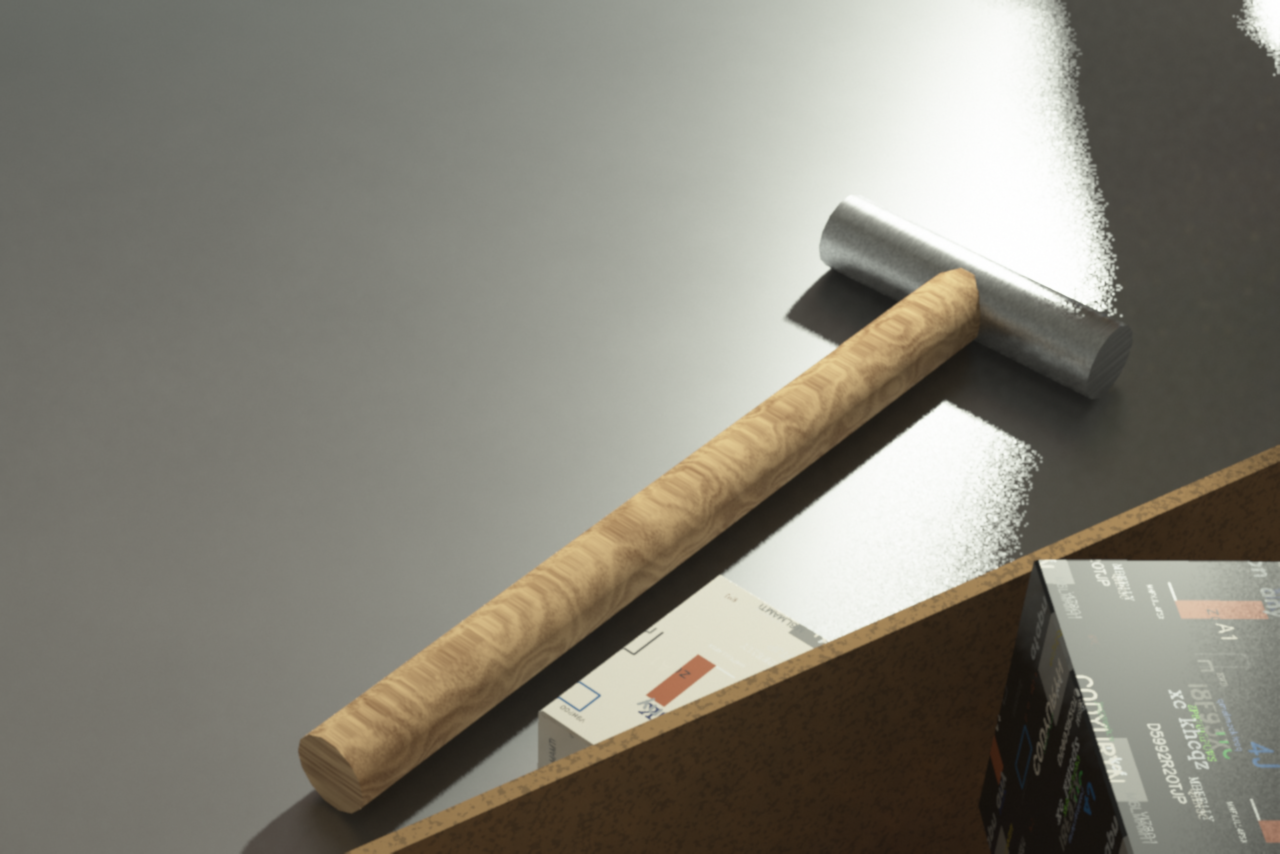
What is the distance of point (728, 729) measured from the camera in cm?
59.9

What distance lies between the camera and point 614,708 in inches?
28.01

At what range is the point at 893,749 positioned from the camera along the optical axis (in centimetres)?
64.2

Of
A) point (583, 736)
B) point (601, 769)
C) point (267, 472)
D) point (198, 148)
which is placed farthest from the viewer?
point (198, 148)

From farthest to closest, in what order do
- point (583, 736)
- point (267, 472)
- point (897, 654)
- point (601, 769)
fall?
point (267, 472)
point (583, 736)
point (897, 654)
point (601, 769)

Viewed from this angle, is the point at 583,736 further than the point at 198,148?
No

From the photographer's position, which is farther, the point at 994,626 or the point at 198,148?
the point at 198,148

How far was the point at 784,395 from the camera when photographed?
0.834 meters

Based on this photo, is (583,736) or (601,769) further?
(583,736)

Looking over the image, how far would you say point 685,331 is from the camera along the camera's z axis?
0.900 m

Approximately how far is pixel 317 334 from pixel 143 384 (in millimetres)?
61

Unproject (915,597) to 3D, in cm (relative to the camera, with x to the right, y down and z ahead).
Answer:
(8.3, 5.1, 80.1)

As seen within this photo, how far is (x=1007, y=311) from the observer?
878mm

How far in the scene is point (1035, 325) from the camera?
873 millimetres

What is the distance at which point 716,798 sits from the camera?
61.2 centimetres

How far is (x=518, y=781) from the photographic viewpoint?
57.3cm

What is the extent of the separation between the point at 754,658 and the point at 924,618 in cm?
11.7

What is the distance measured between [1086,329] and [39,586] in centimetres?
34.1

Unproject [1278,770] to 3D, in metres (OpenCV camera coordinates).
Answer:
(0.128, 0.069, 0.535)

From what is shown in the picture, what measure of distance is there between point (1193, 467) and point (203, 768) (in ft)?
1.081

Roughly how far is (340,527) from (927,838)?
0.230 meters

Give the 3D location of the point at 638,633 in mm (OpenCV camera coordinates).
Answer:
(0, 61, 785)

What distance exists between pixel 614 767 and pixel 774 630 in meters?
0.161
